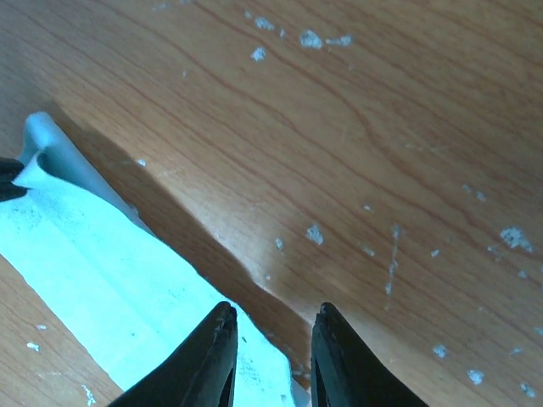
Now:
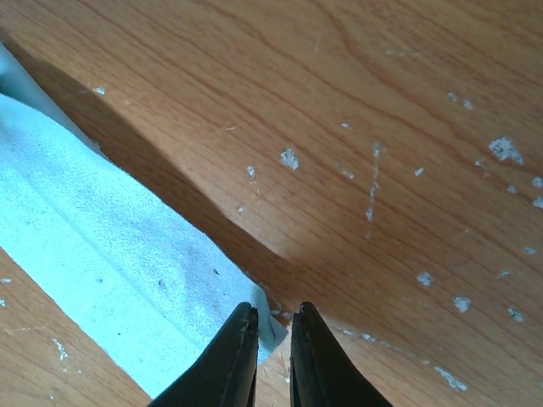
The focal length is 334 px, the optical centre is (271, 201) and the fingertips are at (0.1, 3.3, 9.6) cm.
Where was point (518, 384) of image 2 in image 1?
out of view
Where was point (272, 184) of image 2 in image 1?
[298, 256]
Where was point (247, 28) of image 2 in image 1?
[280, 117]
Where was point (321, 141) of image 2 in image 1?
[344, 220]
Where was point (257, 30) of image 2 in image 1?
[289, 119]
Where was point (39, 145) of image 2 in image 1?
[82, 213]
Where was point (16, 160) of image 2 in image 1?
[63, 226]
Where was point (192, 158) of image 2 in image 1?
[224, 228]
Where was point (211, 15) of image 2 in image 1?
[247, 103]
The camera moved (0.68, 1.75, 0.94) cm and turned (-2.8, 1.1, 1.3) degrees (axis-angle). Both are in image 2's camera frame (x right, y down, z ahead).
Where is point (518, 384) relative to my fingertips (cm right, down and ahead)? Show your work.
In image 1: out of view, so can't triangulate
Depth by eye ≈ 9.4 cm
Right of the camera ≈ 7.1 cm
Down from the camera ≈ 5.2 cm
Offset = (right, down, depth) − fingertips = (7.1, 5.2, 9.4) − (0.1, 3.3, 9.6) = (7.0, 1.9, -0.2) cm
Between the fingers? no
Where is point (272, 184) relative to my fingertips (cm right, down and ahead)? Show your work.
In image 1: (298, 256)
Lens distortion: small
Without the rotation = (298, 256) rotated by (2.8, -1.1, -1.3) degrees = (292, 239)
Shift in y = 239 − 184 = 55 px
Pixels from centre = 239 − 201 = 38 px
Depth = (focal length × move down − pixels from centre × move ahead) ÷ shift = (334 × 1.75 − 38 × 0.94) ÷ 55 = (584.5 − 35.72) ÷ 55 = 548.78 ÷ 55 = 10.0 cm
Right of the camera = (x − centre x) × depth ÷ focal length = (272 − 271) × 10.0 ÷ 334 = 0.0 cm
Down from the camera = (y − centre y) × depth ÷ focal length = (184 − 201) × 10.0 ÷ 334 = -0.5 cm
Offset = (right, down, depth) − fingertips = (0.0, -0.5, 10.0) − (0.1, 3.3, 9.6) = (-0.1, -3.8, 0.4) cm
Between the fingers? no
